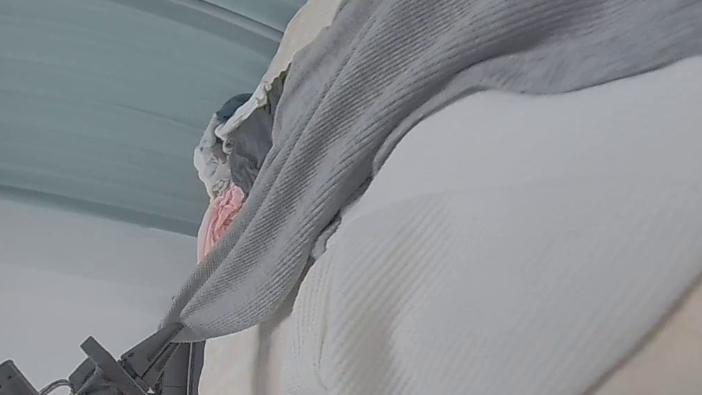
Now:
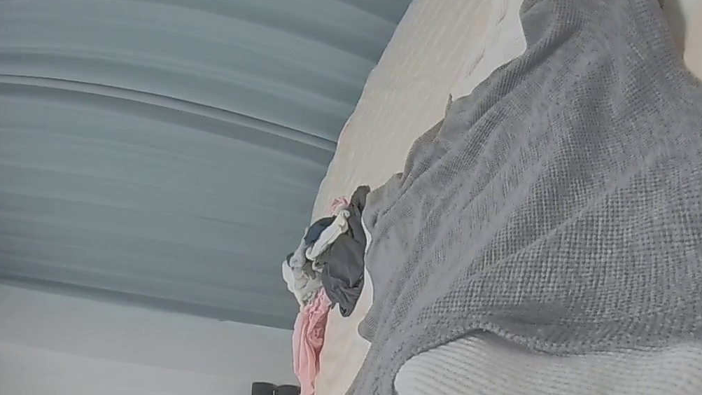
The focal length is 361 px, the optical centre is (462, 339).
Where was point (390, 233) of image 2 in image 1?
[303, 87]
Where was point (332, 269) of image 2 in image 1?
[240, 147]
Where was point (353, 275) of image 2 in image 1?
[262, 152]
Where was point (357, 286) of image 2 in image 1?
[266, 167]
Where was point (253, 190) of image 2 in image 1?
[189, 80]
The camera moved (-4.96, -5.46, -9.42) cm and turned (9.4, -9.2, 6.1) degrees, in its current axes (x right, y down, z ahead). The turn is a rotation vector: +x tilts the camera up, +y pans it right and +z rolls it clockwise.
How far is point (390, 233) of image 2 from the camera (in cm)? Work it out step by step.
Same point in image 1: (303, 87)
Lens distortion: too large to triangulate
Depth by eye ~ 51.8 cm
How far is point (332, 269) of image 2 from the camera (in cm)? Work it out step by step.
Same point in image 1: (240, 147)
Lens distortion: too large to triangulate
Depth by eye ~ 69.4 cm
